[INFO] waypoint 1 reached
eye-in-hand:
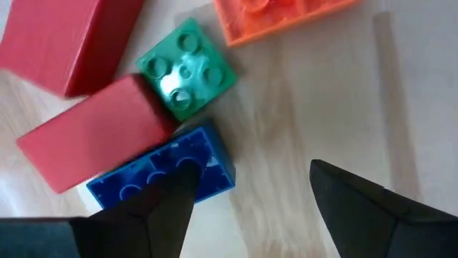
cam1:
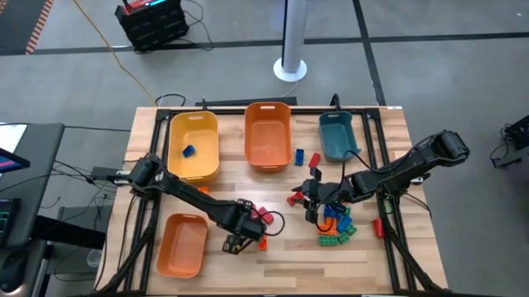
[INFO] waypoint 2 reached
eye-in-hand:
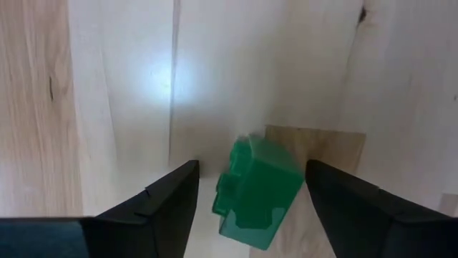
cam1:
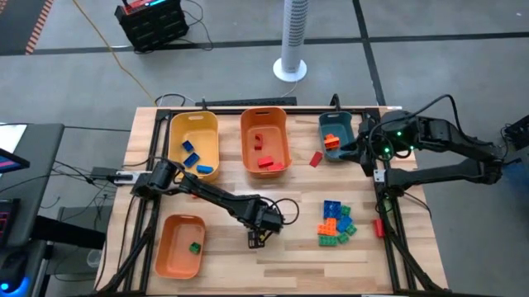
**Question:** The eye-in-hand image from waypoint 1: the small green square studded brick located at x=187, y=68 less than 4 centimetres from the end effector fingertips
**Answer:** nope

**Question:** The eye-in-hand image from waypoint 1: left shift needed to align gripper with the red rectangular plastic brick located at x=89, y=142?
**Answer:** yep

